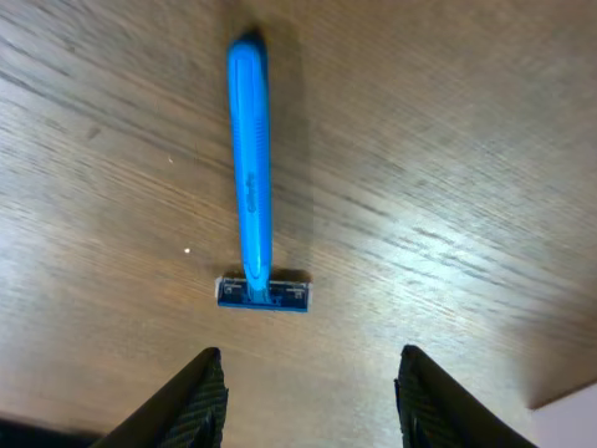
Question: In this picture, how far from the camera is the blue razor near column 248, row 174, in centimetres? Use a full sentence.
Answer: The blue razor near column 248, row 174 sits about 13.2 centimeters away.

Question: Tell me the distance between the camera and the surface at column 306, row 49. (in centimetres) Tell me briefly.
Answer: That's 11.4 centimeters.

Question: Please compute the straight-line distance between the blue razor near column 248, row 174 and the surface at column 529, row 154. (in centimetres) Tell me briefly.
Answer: I'd say 9.2 centimeters.

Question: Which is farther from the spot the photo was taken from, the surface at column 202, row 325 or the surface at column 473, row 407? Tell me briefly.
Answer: It would be the surface at column 202, row 325.

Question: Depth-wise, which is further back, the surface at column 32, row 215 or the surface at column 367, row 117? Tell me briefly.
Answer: The surface at column 32, row 215, it's more distant.

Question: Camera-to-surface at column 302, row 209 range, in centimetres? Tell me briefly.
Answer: I'd estimate 15.4 centimeters.

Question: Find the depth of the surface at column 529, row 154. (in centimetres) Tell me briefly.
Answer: It's roughly 12.9 centimeters from the lens.

